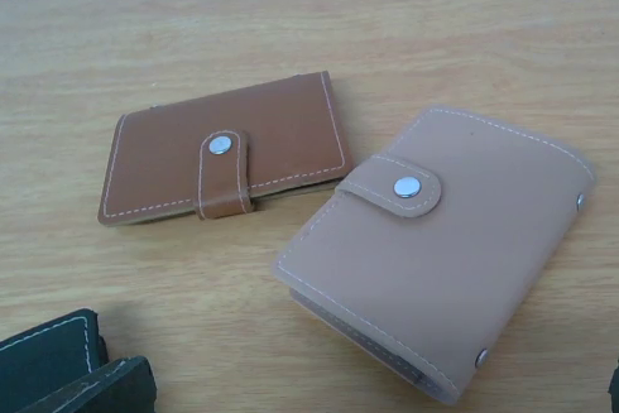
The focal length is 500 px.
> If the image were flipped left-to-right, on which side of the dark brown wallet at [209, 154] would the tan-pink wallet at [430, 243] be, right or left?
left
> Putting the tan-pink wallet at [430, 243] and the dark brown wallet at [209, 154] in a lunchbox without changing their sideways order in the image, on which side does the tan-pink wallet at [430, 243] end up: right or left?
right
